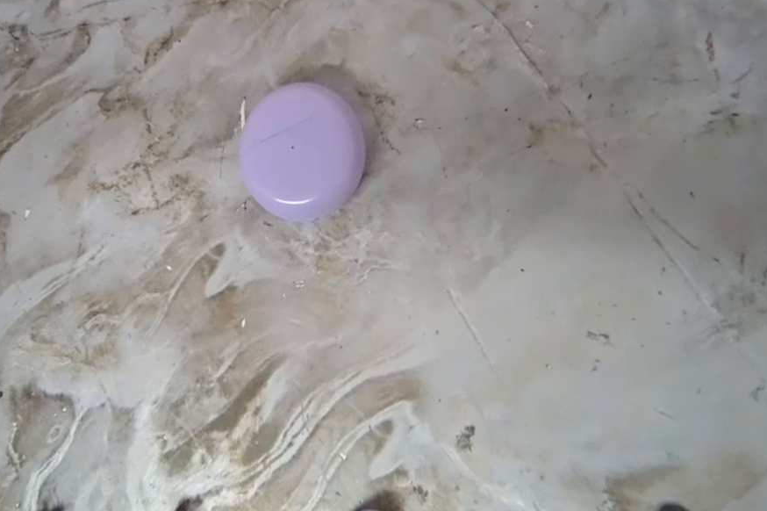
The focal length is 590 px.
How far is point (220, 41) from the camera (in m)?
0.254
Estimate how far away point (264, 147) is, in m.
0.225
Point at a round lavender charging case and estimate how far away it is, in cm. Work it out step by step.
Pixel: (303, 150)
Opposite edges: (273, 92), (333, 212)
Apparent size = sqrt((333 - 273)**2 + (212 - 92)**2) = 134 px
Actual size ~ 4.9 cm
Depth = focal length * actual size / apparent size = 590 * 4.9 / 134 = 21.6 cm
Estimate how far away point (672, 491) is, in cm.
19.9
